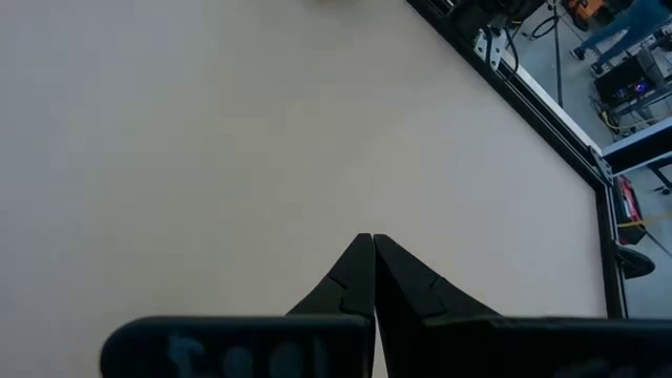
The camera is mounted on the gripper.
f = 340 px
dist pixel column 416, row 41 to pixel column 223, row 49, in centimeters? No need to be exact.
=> 29 cm.
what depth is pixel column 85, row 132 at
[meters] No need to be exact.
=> 0.20 m.
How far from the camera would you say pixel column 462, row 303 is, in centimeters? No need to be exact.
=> 6 cm.
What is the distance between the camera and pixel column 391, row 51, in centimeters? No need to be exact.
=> 42 cm.
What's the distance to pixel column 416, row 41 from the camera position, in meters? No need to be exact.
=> 0.47 m.
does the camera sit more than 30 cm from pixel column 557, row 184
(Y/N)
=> Y.
